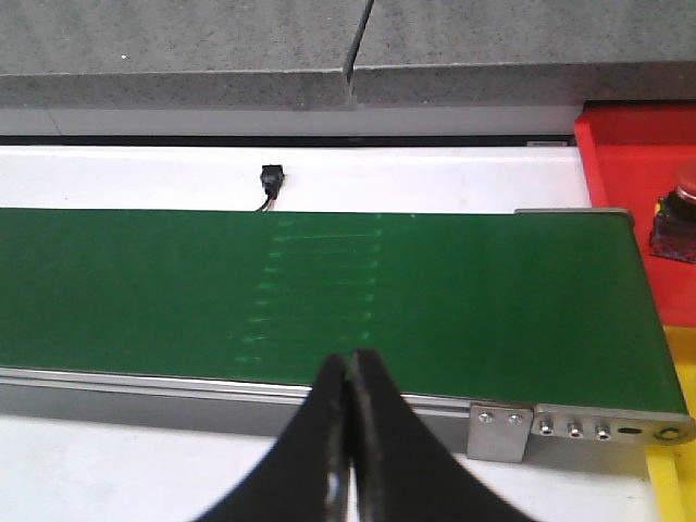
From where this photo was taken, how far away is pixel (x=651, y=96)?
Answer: Around 18.8 inches.
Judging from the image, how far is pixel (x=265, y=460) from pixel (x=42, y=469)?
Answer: Straight line: 14.8 inches.
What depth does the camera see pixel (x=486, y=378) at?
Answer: About 11.9 inches from the camera.
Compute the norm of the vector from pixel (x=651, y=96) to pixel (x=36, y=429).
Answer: That's roughly 22.4 inches.
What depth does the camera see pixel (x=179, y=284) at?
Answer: Maybe 14.8 inches.
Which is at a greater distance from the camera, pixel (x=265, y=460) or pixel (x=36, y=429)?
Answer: Pixel (x=36, y=429) is the more distant one.
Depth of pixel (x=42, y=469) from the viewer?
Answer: The camera is 14.6 inches from pixel (x=42, y=469).
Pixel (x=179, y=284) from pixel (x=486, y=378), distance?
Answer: Roughly 8.5 inches.
